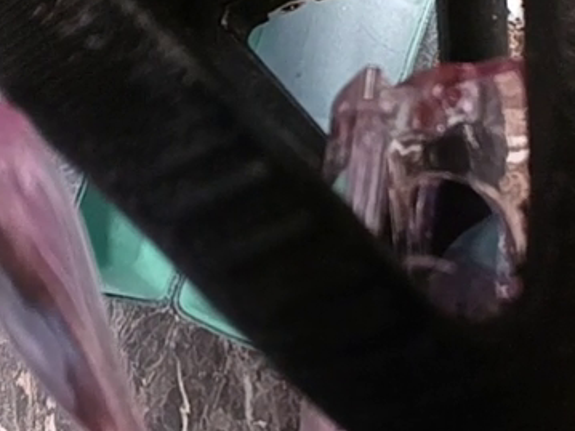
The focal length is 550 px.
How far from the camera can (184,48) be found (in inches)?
1.26

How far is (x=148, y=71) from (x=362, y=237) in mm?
16

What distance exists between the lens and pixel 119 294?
0.18 meters

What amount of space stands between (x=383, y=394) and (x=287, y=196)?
1.3 cm

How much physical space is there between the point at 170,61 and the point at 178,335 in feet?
0.66

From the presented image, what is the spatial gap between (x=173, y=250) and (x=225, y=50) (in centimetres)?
5.6

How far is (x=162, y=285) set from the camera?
196mm

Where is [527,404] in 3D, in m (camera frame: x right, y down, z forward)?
(0.014, 0.011, 0.029)

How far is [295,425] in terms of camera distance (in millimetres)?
184

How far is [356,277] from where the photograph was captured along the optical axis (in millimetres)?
30

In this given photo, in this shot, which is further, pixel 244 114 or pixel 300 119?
pixel 300 119

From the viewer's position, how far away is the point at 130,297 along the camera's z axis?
18.7cm

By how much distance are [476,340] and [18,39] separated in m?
0.03

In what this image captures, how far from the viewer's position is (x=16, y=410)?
272 mm

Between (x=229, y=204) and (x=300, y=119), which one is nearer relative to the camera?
(x=229, y=204)

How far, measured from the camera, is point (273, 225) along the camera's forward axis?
0.03 meters

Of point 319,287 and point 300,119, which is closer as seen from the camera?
point 319,287

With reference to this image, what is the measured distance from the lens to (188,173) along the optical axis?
1.33 inches

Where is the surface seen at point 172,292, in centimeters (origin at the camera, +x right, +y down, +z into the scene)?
(-4.3, 2.8, 20.2)

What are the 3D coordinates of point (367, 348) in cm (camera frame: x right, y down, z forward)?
(0.5, 0.8, 3.0)
